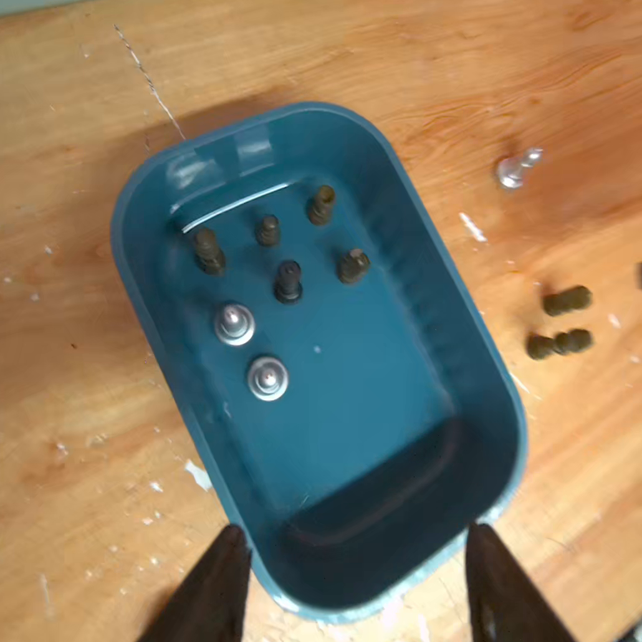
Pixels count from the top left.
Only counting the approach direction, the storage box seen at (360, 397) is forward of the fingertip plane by 6.6 in.
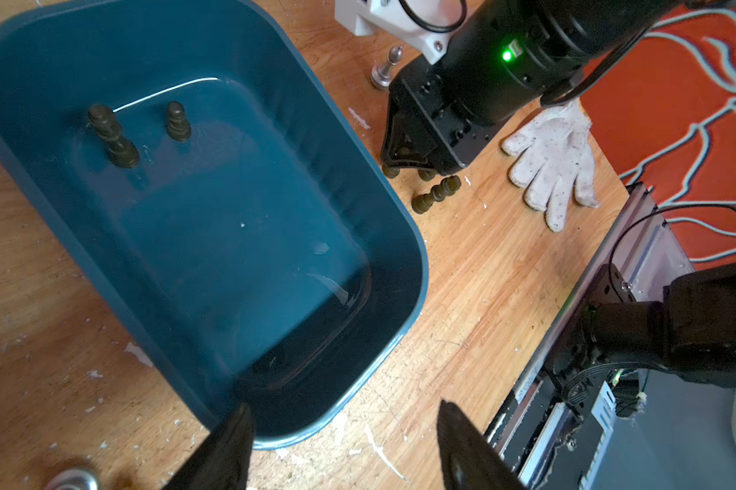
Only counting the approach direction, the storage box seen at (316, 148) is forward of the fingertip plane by 6.9 in.
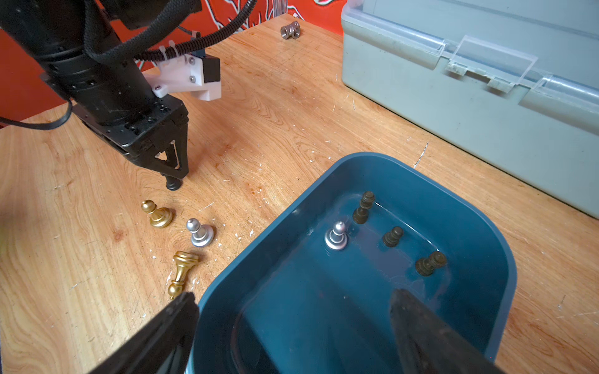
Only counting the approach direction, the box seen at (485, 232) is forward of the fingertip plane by 3.3 in.
